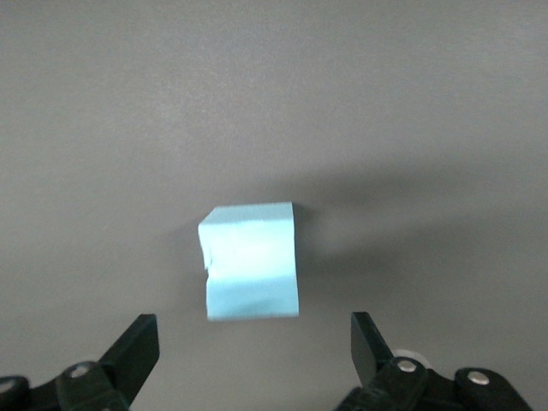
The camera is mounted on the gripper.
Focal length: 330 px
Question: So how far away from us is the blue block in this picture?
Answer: It's 19.6cm away.

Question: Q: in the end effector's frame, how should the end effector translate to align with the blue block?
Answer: Correction is 0.8cm left and 4.1cm up.

